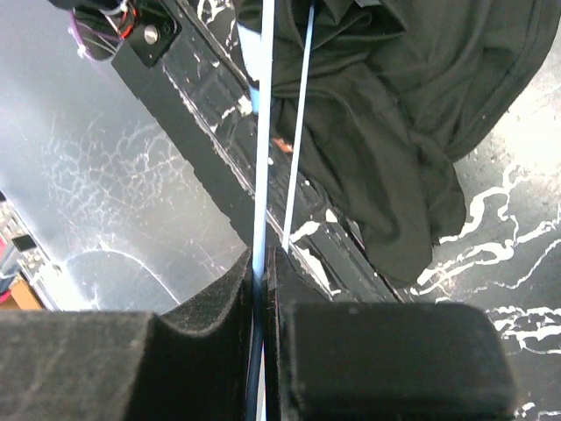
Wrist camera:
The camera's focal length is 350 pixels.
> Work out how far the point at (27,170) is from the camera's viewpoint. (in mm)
590mm.
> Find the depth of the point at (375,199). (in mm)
307mm.
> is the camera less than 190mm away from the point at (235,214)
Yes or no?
No.
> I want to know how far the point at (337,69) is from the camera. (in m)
0.30m.
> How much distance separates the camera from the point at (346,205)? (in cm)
34cm.
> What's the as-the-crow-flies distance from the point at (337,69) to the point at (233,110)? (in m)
0.15m.
